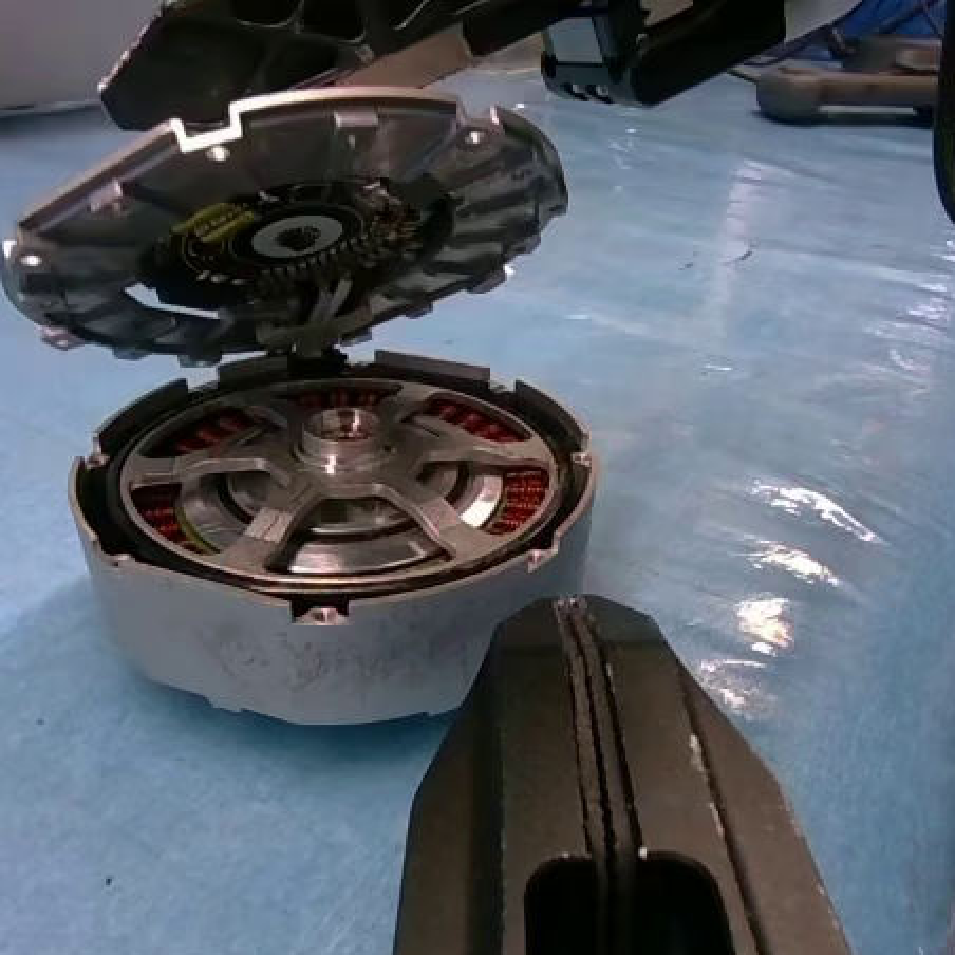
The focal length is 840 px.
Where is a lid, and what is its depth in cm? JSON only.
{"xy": [313, 220], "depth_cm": 12.2}
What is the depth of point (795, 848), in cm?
6.3
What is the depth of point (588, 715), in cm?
7.3
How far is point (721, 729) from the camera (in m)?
0.072
